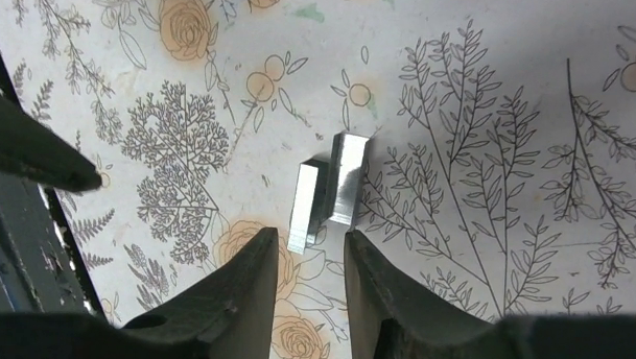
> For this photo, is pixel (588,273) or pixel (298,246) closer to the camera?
Pixel (588,273).
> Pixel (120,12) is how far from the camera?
20.1 centimetres.
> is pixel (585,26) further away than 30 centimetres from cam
No.
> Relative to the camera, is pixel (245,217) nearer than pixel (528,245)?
No.
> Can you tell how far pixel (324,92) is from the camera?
17.5 centimetres.
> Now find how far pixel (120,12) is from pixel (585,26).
18.4 centimetres.
